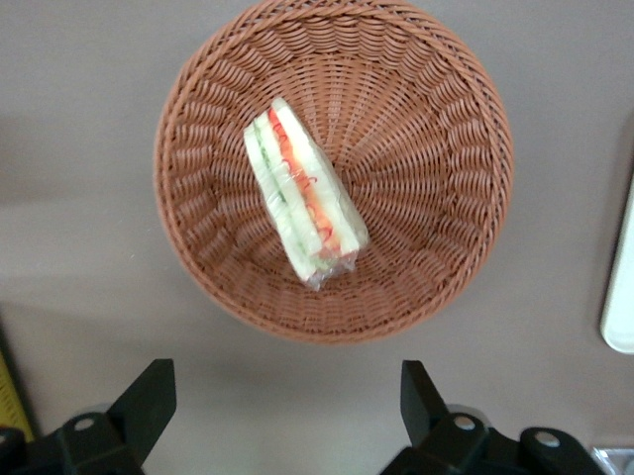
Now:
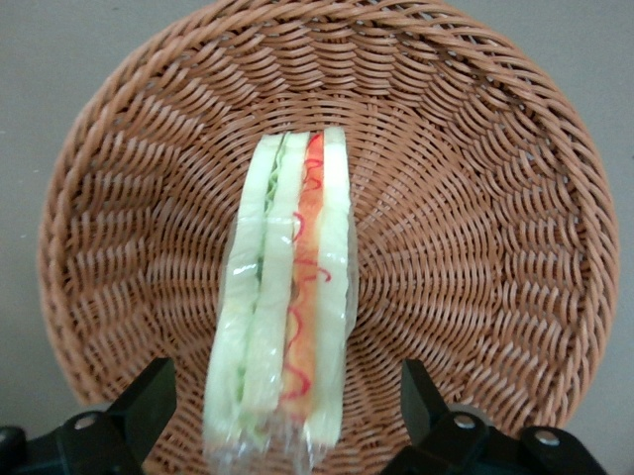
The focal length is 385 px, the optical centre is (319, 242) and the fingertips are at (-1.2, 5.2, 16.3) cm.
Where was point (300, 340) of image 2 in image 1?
[318, 214]
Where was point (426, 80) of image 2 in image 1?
[357, 36]
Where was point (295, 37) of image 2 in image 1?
[267, 37]
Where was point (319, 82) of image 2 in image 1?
[290, 55]
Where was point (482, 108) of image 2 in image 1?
[395, 43]
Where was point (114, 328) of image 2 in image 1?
[224, 262]
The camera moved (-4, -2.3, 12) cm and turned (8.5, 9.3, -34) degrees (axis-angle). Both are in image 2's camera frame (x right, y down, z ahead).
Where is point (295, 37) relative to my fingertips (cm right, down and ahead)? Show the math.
Same point in image 1: (267, 37)
Lens distortion: small
Without the rotation = (267, 37) rotated by (-8.5, -9.3, 34) degrees = (313, 89)
Shift in y = 89 - 37 = 52 px
Pixels from centre = 89 - 242 = -153 px
Depth = (focal length * move down - pixels from centre * move ahead) / shift = (385 * (-2.3) - (-153) * 12) / 52 = (-885.5 - (-1836)) / 52 = 950.5 / 52 = 18.3 cm
Right of the camera = (x - centre x) * depth / focal length = (295 - 319) * 18.3 / 385 = -1.1 cm
Down from the camera = (y - centre y) * depth / focal length = (37 - 242) * 18.3 / 385 = -9.7 cm
Offset = (right, down, depth) - fingertips = (-1.1, -9.7, 18.3) - (-1.2, 5.2, 16.3) = (0.1, -14.9, 2.0) cm
Between the fingers? no
